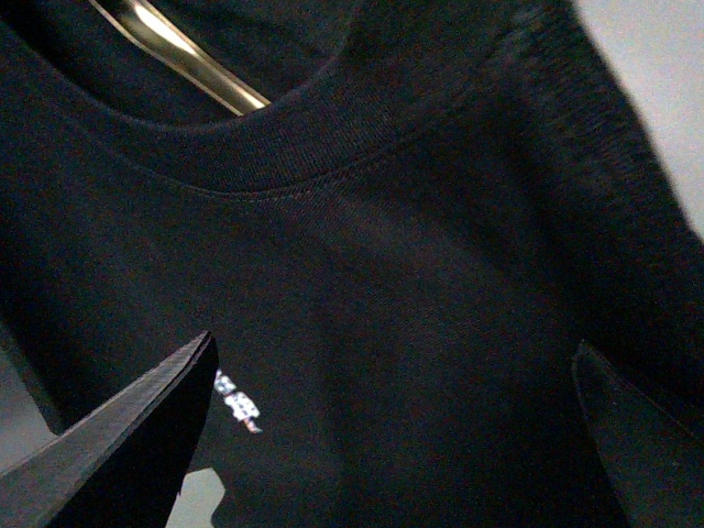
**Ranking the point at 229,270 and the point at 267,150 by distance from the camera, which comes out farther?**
the point at 229,270

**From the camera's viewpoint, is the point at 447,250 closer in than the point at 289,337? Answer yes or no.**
yes

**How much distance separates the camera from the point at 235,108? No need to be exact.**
0.12 m

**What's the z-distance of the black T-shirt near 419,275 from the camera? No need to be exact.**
0.11 m

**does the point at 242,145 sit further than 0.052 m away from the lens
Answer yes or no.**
yes

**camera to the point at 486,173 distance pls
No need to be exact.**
0.09 m

